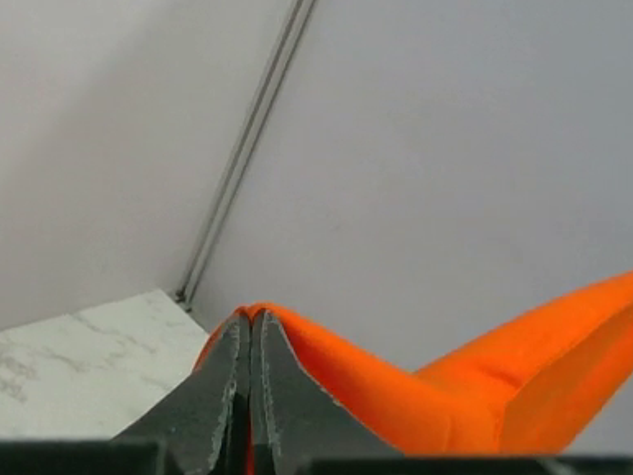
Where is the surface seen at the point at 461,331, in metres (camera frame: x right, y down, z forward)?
(0.206, 0.136, 0.944)

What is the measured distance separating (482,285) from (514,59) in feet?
1.000

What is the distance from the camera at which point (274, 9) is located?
3.187 ft

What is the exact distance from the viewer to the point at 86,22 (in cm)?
72.5

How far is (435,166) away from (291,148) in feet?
0.825

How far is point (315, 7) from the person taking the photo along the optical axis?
1006mm

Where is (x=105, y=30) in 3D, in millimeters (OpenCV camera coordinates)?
(-254, -250, 755)

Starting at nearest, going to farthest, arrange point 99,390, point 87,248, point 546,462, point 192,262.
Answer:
point 546,462, point 99,390, point 87,248, point 192,262

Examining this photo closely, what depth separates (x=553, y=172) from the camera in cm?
85.0

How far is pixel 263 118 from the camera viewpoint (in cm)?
107.8

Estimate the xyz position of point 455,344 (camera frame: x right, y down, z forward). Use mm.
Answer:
(199, 156, 953)

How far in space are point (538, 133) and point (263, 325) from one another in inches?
31.33

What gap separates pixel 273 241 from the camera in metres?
1.109

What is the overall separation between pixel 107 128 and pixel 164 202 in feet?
0.694

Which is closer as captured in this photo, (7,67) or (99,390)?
(7,67)

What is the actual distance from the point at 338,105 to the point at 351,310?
324 millimetres

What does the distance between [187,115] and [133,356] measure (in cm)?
38.5

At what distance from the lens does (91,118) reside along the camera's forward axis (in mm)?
815

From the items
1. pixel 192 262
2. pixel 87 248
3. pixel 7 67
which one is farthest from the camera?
pixel 192 262

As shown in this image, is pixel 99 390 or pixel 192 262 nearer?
pixel 99 390

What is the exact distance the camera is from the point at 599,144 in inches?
32.19

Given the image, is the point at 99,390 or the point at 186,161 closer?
the point at 99,390

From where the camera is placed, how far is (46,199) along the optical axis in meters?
0.835
